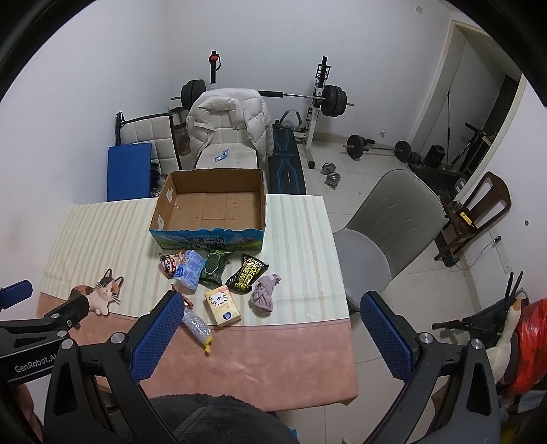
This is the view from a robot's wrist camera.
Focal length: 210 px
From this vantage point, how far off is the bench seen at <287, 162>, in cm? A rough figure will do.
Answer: About 174 centimetres
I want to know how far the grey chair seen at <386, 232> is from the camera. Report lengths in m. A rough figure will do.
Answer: About 0.94 metres
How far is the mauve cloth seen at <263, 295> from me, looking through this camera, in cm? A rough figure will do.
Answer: About 51 centimetres
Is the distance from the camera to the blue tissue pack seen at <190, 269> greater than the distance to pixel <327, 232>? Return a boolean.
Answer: False
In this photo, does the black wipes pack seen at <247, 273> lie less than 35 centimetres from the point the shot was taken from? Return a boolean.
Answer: False
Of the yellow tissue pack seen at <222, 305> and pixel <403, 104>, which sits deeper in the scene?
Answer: Pixel <403, 104>
